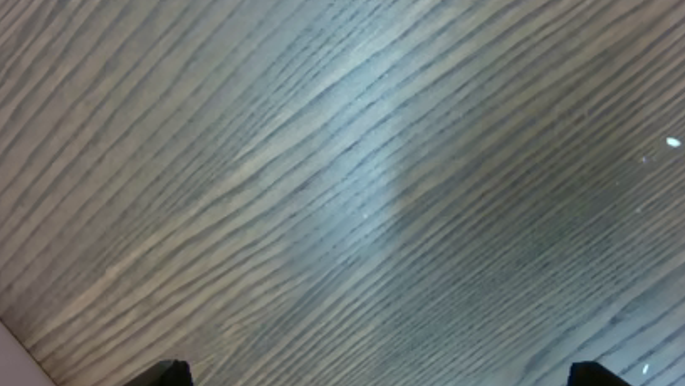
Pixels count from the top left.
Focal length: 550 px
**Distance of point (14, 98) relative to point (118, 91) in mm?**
57 millimeters

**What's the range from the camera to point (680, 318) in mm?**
246 millimeters

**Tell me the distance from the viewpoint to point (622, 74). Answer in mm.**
234 millimeters

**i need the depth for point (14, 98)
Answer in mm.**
284 millimeters

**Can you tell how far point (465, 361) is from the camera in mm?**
267 millimeters

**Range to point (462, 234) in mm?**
257 millimeters

